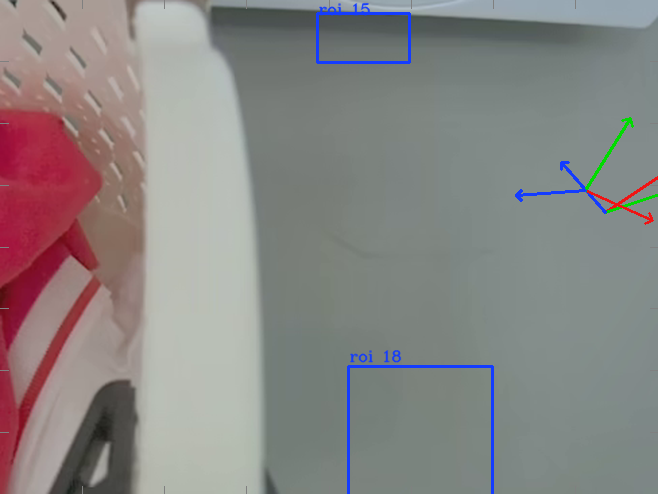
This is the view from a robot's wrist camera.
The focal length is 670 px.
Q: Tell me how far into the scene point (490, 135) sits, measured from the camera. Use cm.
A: 25.5
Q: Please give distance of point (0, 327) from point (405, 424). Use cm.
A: 14.0
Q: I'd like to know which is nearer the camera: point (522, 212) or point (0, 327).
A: point (0, 327)
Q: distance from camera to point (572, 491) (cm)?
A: 22.6
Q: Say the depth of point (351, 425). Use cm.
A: 22.8
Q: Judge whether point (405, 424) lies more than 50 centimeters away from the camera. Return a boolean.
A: False
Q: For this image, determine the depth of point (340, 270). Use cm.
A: 24.1
